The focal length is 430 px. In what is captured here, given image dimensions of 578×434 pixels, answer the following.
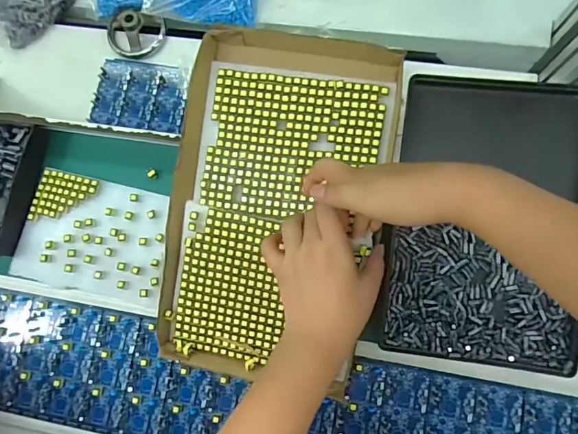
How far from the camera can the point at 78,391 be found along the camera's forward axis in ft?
1.67

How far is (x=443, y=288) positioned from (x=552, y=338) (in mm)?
116

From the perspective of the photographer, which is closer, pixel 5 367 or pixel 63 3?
pixel 5 367

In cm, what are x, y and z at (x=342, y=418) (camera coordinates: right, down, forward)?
(6.0, 22.4, 47.7)

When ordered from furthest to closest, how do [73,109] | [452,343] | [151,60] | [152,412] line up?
[73,109] → [151,60] → [152,412] → [452,343]

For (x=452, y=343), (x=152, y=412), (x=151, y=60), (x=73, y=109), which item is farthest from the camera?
(x=73, y=109)

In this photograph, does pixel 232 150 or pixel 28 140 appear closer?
pixel 232 150

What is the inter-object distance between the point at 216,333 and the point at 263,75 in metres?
0.29

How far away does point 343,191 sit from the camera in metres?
0.33

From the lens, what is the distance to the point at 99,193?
515mm

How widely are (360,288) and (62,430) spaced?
0.39 meters

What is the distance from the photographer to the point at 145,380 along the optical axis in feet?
1.65

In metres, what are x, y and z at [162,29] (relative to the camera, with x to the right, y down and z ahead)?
(-0.200, -0.295, 0.675)

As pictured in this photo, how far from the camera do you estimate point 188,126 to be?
1.504 feet

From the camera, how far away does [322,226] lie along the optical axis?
381 mm

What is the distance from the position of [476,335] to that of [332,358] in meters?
0.18

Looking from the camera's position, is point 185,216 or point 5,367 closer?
point 185,216

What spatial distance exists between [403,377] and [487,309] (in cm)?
11.8

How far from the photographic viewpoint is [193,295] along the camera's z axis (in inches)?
18.57

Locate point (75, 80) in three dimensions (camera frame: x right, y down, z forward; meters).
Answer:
(-0.369, -0.237, 0.741)

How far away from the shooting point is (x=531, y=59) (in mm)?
647

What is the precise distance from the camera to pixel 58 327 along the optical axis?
1.717 ft

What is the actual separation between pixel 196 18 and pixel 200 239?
0.39 m
